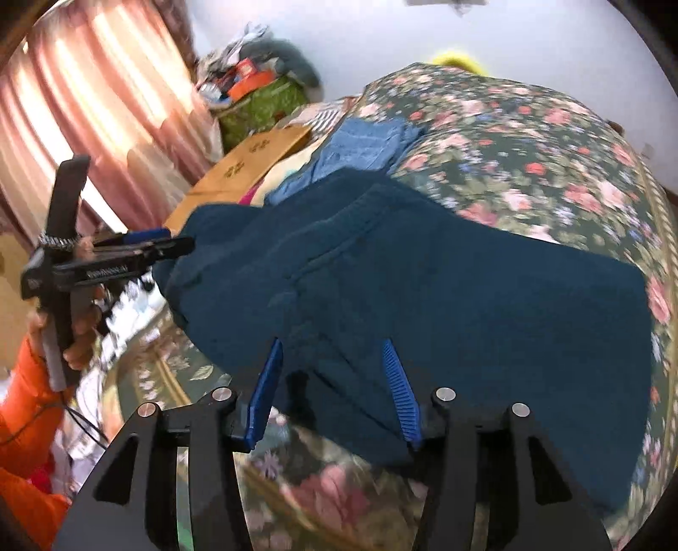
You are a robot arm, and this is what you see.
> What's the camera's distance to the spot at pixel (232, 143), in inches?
61.1
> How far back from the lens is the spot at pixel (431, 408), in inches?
2.8
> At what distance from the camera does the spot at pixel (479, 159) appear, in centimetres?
27.4
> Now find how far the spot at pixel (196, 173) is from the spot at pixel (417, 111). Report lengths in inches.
58.4
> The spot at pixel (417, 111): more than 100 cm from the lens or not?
No.
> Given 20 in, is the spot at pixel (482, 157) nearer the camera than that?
Yes.
